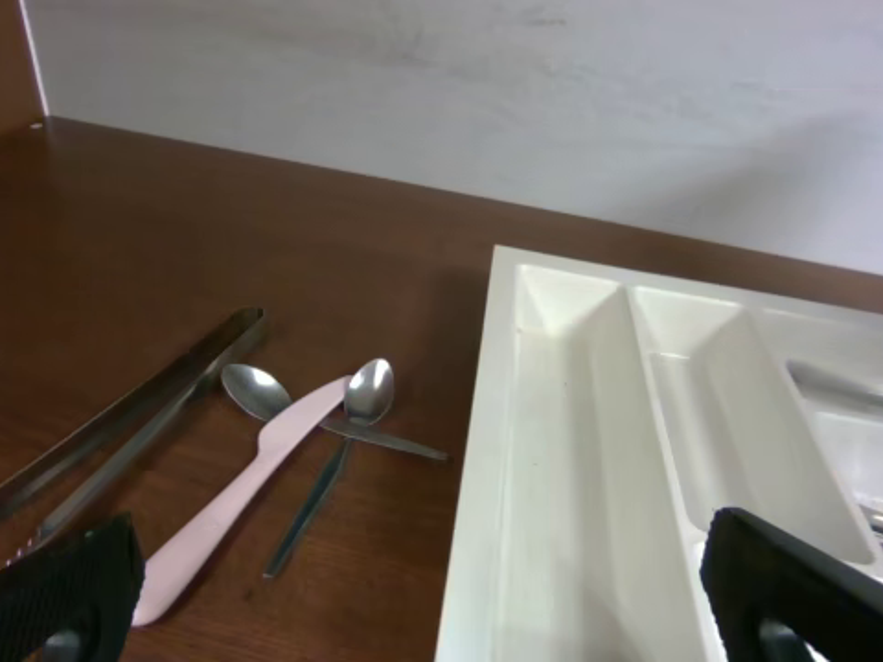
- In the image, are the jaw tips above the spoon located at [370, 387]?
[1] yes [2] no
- 2
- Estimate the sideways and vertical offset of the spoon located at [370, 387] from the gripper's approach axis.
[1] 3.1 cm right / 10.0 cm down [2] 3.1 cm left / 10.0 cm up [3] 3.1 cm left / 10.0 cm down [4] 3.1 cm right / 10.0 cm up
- 3
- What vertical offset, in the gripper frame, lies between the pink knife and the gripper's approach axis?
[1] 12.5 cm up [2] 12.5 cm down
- 2
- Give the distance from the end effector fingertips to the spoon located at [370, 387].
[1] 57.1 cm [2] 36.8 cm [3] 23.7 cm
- 3
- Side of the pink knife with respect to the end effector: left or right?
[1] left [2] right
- 1
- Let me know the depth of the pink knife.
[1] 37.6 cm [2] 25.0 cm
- 2
